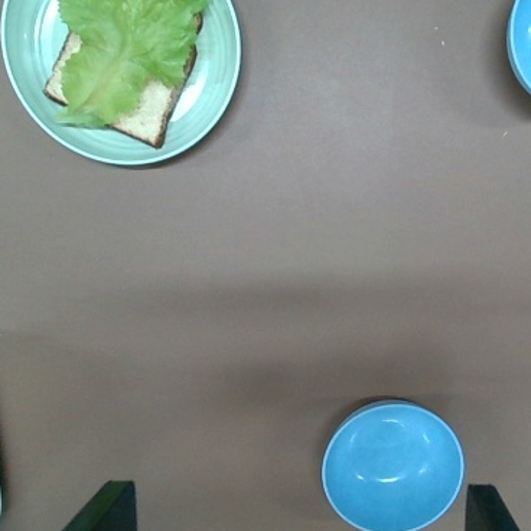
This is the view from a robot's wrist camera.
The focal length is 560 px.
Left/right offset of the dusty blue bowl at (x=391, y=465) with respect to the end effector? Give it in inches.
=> right: 2.5
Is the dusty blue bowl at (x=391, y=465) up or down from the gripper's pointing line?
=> down
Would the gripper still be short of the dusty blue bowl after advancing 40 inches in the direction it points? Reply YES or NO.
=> NO.
